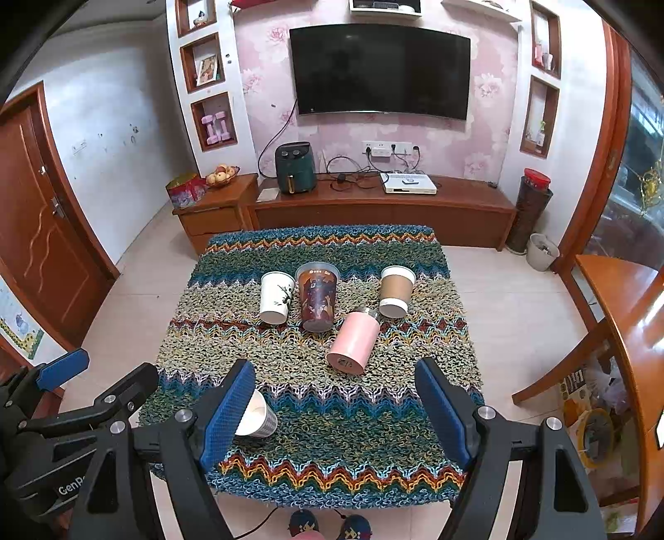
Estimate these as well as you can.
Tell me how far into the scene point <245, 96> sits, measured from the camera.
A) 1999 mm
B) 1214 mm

B

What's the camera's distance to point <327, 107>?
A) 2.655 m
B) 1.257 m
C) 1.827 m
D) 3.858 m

B

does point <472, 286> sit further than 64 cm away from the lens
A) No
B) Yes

B

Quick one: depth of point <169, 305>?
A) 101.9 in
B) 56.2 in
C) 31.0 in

B

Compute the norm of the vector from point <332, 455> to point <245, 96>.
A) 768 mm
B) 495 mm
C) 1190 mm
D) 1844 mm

D

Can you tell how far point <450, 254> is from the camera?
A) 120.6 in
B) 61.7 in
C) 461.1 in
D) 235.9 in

B

